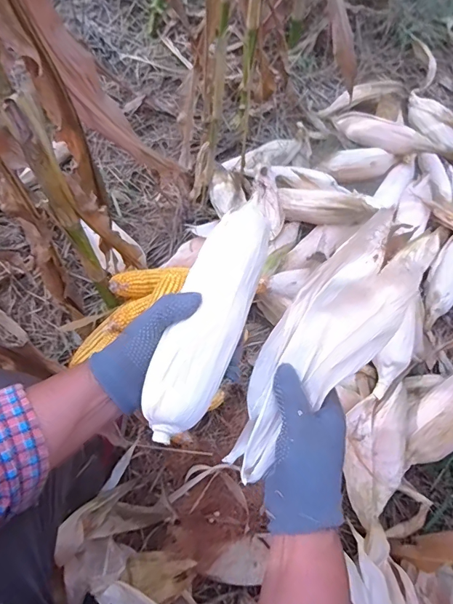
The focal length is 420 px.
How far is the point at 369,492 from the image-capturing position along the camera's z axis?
0.655 m

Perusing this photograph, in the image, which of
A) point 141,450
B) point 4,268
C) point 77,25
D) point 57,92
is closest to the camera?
point 57,92

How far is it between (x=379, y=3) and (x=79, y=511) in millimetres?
1625

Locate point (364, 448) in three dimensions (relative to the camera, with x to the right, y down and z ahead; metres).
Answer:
(0.241, 0.256, 0.724)

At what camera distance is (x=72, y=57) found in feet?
1.688

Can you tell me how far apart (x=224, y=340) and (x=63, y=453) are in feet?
0.570

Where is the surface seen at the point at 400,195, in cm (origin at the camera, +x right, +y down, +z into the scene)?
(42.6, -26.0, 102.6)

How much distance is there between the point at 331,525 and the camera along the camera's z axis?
306 millimetres

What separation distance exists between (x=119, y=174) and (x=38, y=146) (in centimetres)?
61.6

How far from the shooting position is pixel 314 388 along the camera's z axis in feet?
1.151

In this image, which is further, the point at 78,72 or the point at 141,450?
the point at 141,450

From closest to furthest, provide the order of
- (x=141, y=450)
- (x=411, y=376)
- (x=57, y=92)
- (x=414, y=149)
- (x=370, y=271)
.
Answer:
(x=370, y=271) → (x=57, y=92) → (x=141, y=450) → (x=411, y=376) → (x=414, y=149)

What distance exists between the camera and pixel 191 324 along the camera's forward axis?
347 millimetres

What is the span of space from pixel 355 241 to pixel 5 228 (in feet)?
3.029

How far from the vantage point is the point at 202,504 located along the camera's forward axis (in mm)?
737

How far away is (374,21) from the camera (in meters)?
1.284

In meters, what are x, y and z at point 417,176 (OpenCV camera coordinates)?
(0.475, -0.312, 1.044)

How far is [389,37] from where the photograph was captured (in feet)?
4.175

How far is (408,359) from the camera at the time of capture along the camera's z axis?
772 mm

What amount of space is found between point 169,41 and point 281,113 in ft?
1.499

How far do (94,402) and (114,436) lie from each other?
389mm

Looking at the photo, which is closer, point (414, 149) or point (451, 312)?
point (451, 312)
